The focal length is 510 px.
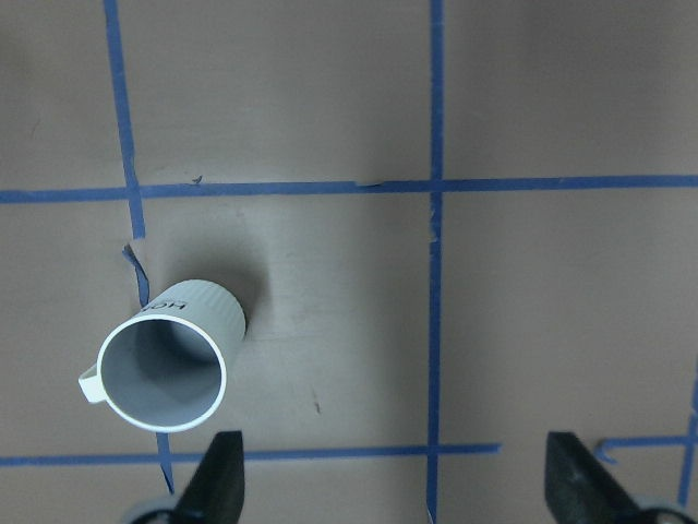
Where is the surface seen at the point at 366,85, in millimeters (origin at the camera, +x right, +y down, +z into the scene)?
(11, -134, 380)

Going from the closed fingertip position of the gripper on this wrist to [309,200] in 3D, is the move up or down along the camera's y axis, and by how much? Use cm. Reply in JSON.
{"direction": "up", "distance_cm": 10.8}

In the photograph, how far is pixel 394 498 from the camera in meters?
0.466

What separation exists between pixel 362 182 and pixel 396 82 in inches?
3.10

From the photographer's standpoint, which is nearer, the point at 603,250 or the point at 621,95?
the point at 621,95

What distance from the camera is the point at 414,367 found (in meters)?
0.436

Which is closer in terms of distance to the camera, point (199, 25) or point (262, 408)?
point (199, 25)

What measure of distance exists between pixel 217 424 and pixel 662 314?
39.6 cm

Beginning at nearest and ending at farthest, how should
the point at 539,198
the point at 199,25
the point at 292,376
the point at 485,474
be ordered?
the point at 199,25 → the point at 539,198 → the point at 292,376 → the point at 485,474

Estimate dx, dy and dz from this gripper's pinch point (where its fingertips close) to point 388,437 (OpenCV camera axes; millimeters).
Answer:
(20, 97, 291)

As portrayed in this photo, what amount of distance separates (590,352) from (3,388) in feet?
1.647

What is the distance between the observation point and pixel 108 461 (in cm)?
44.6

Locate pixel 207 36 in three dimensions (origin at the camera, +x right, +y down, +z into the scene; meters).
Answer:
(-0.105, -0.166, 0.368)

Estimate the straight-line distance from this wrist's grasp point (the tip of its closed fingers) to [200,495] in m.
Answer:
0.067

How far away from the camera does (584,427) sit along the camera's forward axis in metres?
0.456

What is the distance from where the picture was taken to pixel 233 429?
0.444 meters

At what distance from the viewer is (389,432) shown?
0.450m

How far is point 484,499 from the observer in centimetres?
47.0

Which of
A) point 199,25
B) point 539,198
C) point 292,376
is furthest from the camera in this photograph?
point 292,376

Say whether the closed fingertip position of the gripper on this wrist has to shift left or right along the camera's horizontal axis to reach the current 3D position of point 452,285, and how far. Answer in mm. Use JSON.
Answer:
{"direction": "right", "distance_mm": 71}

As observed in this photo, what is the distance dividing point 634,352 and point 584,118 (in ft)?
0.677

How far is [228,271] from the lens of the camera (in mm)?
410

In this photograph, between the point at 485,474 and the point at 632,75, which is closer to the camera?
the point at 632,75

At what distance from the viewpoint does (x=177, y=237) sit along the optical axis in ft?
1.316

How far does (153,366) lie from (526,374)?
1.016 ft

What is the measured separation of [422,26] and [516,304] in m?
0.232

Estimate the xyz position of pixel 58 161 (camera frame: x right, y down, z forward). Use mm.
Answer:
(-223, -78, 383)
